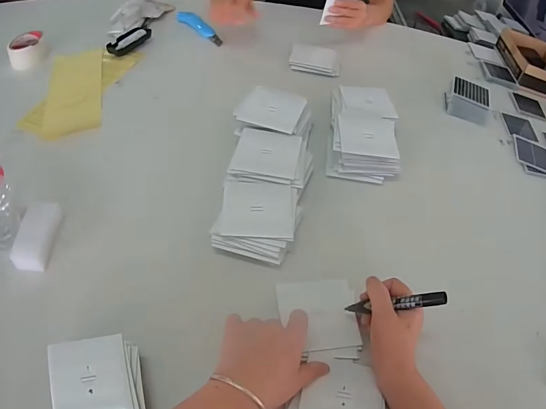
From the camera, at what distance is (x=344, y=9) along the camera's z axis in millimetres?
838

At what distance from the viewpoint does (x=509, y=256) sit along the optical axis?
0.57 meters

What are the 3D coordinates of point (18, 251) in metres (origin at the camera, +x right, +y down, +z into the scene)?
(-0.348, 0.057, 0.493)

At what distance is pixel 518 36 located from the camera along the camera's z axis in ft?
3.22

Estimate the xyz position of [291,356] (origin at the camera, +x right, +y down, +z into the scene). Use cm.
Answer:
(1.5, 14.3, 37.8)

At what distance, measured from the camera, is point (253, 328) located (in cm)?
40.2

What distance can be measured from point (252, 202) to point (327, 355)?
0.22 meters

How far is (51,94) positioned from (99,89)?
10.9 cm

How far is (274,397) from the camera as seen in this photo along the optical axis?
34.8cm

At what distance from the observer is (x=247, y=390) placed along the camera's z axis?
0.34 m

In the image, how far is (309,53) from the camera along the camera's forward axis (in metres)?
0.86

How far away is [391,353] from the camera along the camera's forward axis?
395 mm

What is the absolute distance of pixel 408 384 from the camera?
1.247 feet

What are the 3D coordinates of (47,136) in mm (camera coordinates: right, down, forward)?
(-402, -125, 664)
